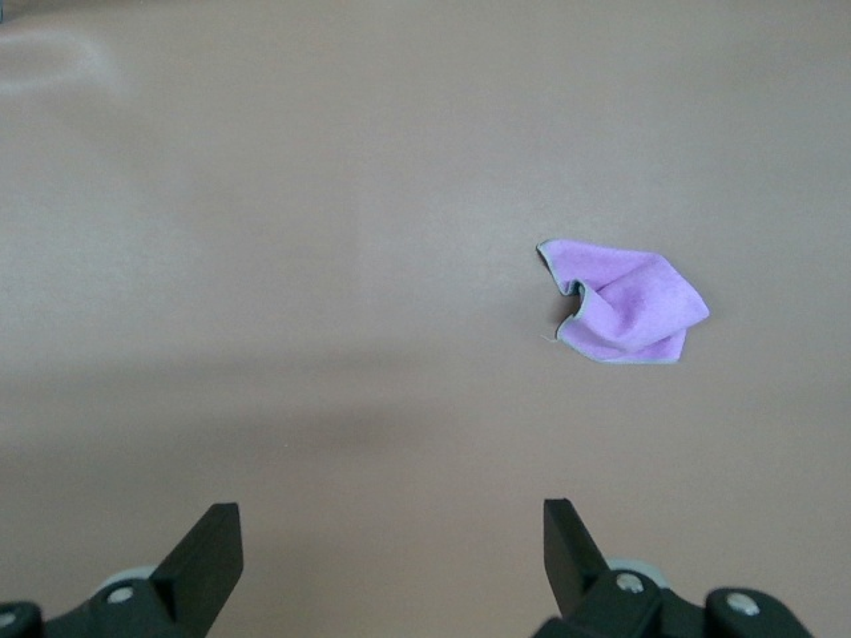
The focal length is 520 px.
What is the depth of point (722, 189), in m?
0.595
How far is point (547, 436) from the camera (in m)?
0.619
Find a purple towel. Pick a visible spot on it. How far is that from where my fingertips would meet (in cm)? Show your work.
Where the fingertips would meet: at (394, 508), depth ≈ 16.4 cm
Purple towel: at (640, 306), depth ≈ 57.0 cm
Forward = object depth − fingertip depth = 57.0 − 16.4 = 40.6 cm
Right of the fingertips ≈ 24.6 cm
Down from the fingertips ≈ -7.6 cm
Total distance = √(forward² + right² + down²) = √(40.6² + 24.6² + (-7.6)²) = 48.1 cm
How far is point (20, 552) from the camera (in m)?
0.637
